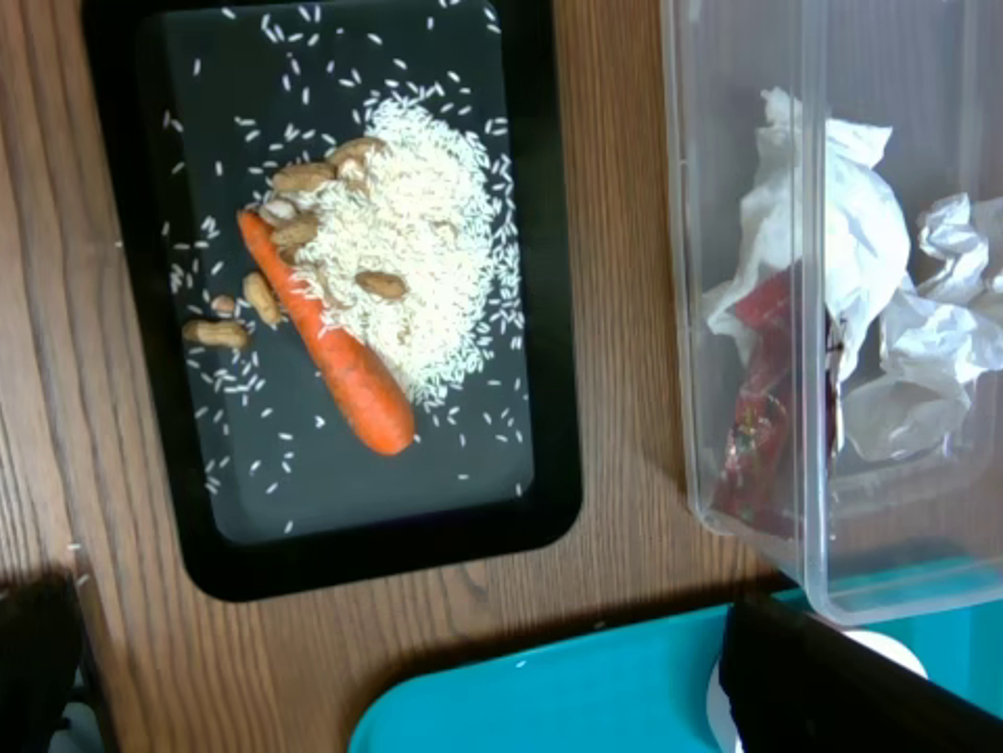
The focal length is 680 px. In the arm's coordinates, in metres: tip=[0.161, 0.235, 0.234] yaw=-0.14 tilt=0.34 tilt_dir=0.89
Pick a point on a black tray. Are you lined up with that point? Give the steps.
Black tray: at (366, 515)
Spot straight below the gripper: (311, 368)
Offset right in the picture ≈ 0.028 m
Offset up in the picture ≈ -0.076 m
Picture right, in the arm's axes = (cos(yaw), sin(yaw)) = (cos(-0.14), sin(-0.14)) = (0.990, -0.140)
Picture up, in the arm's axes = (-sin(yaw), cos(yaw)) = (0.140, 0.990)
Move = offset right · picture right + offset up · picture up = 0.028 · (0.990, -0.140) + (-0.076) · (0.140, 0.990) = (0.017, -0.079) m
Target = tip + move = (0.161, 0.235) + (0.017, -0.079) = (0.178, 0.156) m
Length of the move = √(0.017² + (-0.079)²) = 0.081 m
Lined up (within 0.02 m)? 0.081 ≥ 0.02, so no
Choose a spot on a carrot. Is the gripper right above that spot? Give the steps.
Carrot: at (370, 400)
Spot straight below the gripper: (311, 368)
Offset right in the picture ≈ 0.026 m
Offset up in the picture ≈ -0.012 m
Picture right, in the arm's axes = (cos(yaw), sin(yaw)) = (cos(-0.14), sin(-0.14)) = (0.990, -0.140)
Picture up, in the arm's axes = (-sin(yaw), cos(yaw)) = (0.140, 0.990)
Move = offset right · picture right + offset up · picture up = 0.026 · (0.990, -0.140) + (-0.012) · (0.140, 0.990) = (0.024, -0.016) m
Target = tip + move = (0.161, 0.235) + (0.024, -0.016) = (0.185, 0.219) m
Length of the move = √(0.024² + (-0.016)²) = 0.029 m
Lined up (within 0.02 m)? 0.029 ≥ 0.02, so no
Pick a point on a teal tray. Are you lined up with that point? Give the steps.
Teal tray: at (602, 691)
Spot straight below the gripper: (311, 368)
Offset right in the picture ≈ 0.166 m
Offset up in the picture ≈ -0.191 m
Picture right, in the arm's axes = (cos(yaw), sin(yaw)) = (cos(-0.14), sin(-0.14)) = (0.990, -0.140)
Picture up, in the arm's axes = (-sin(yaw), cos(yaw)) = (0.140, 0.990)
Move = offset right · picture right + offset up · picture up = 0.166 · (0.990, -0.140) + (-0.191) · (0.140, 0.990) = (0.138, -0.212) m
Target = tip + move = (0.161, 0.235) + (0.138, -0.212) = (0.299, 0.023) m
Length of the move = √(0.138² + (-0.212)²) = 0.253 m
Lined up (within 0.02 m)? 0.253 ≥ 0.02, so no
